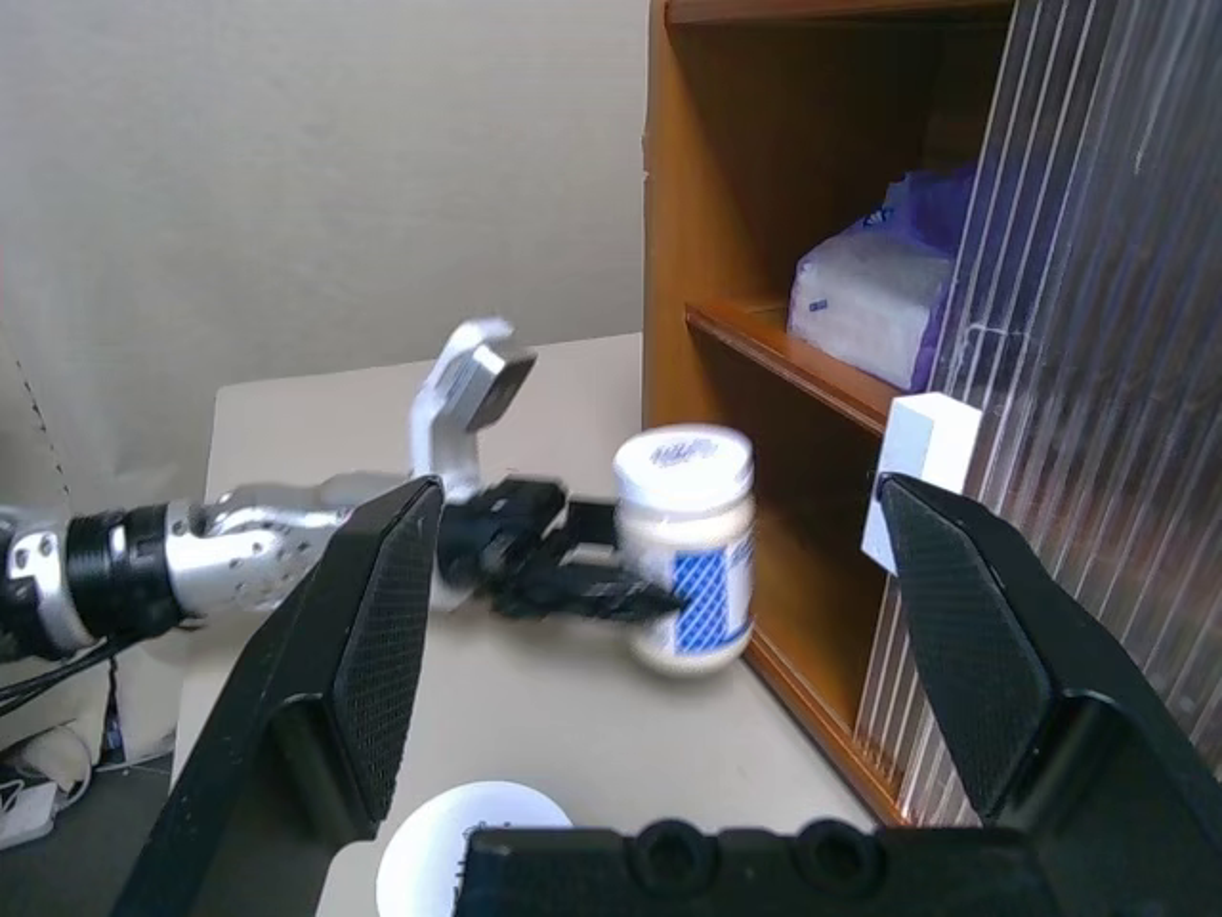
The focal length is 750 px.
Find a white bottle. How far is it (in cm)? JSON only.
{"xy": [684, 514], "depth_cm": 30.1}
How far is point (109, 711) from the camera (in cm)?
114.1
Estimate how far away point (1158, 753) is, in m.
0.062
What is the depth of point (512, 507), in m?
0.330
